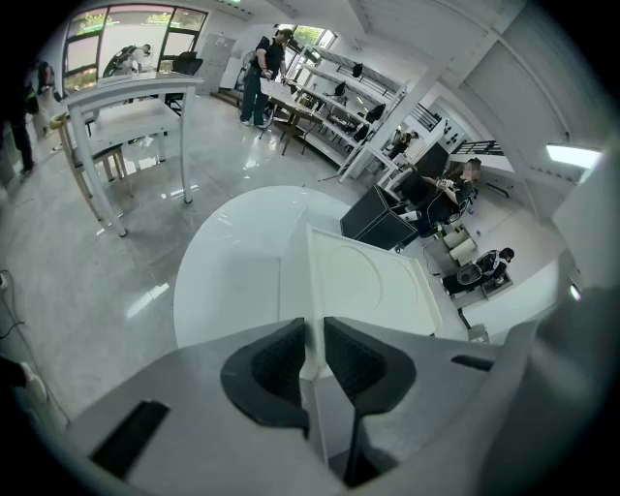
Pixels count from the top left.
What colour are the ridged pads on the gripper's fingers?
The ridged pads on the gripper's fingers are black.

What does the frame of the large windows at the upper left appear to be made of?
The window frame appears to be made of dark-painted metal.

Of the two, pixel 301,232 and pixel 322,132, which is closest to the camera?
It looks like pixel 301,232 is nearer.

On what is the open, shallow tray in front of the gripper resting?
On the round table

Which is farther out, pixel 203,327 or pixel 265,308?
Pixel 265,308, by depth.

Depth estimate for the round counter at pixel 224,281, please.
Somewhere near 6.3 inches.

